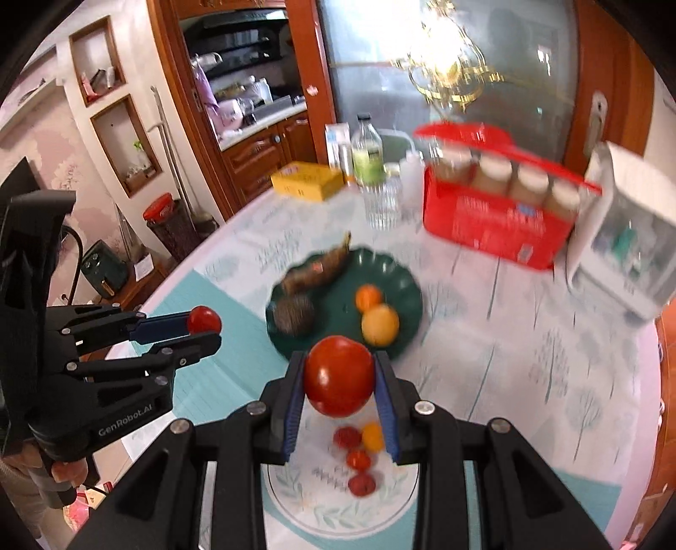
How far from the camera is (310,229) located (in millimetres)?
548

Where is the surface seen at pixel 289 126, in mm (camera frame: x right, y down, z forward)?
(-334, -1099, 1450)

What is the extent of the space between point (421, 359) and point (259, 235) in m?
0.432

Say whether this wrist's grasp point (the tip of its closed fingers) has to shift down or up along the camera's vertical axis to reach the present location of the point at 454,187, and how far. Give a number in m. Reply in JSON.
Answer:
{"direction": "up", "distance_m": 0.203}

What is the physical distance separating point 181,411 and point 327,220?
481 mm

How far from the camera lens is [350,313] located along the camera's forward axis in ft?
1.297

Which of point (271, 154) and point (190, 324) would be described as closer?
point (190, 324)

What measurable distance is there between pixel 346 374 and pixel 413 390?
28 millimetres

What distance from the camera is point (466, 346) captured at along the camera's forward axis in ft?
1.120

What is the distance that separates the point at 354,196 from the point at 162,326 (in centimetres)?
55.4

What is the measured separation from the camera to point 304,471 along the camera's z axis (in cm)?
26.7

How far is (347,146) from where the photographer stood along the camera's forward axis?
57.1cm

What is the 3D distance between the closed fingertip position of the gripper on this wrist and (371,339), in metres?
0.218

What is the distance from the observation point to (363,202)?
1.928ft

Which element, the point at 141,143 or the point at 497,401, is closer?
the point at 497,401

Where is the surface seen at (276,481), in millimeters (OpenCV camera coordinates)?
(-81, 244, 259)

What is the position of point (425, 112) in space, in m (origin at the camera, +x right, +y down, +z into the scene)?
(0.205, -0.425, 0.482)

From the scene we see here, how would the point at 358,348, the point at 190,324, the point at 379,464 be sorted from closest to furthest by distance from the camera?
1. the point at 358,348
2. the point at 190,324
3. the point at 379,464

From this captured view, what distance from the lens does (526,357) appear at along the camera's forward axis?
309 millimetres

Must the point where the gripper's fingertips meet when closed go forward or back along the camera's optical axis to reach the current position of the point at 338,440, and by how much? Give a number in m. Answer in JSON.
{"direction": "forward", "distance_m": 0.140}

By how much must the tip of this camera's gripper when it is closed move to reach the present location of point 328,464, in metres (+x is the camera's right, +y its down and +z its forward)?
(-0.015, 0.179, 0.141)

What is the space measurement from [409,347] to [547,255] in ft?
1.035

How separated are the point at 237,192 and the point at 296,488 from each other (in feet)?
4.660

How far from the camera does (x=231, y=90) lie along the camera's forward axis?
1.220 meters

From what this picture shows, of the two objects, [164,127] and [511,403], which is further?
[164,127]

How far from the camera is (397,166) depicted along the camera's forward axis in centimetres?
55.8

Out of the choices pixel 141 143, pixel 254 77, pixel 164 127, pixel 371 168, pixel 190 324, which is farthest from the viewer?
pixel 254 77
